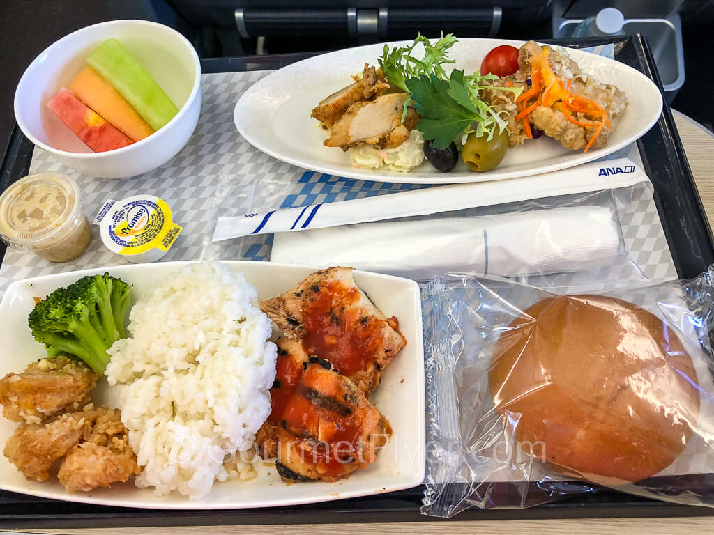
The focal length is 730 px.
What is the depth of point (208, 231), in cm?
37.1
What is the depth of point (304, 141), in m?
0.394
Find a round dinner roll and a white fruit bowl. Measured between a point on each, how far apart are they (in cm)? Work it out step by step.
Round dinner roll: at (595, 389), depth ≈ 28.7 cm
White fruit bowl: at (70, 61), depth ≈ 38.2 cm
Offset across the image ≈ 29.0 cm
Depth offset = 38.2 − 28.7 = 9.5 cm
Straight-line distance = √(offset across the image² + depth offset²) = √(29.0² + 9.5²) = 30.5 cm
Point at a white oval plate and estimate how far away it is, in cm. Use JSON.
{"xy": [333, 70], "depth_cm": 41.0}
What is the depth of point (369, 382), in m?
0.308
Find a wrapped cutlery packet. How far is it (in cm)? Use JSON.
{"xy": [459, 226], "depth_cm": 34.7}
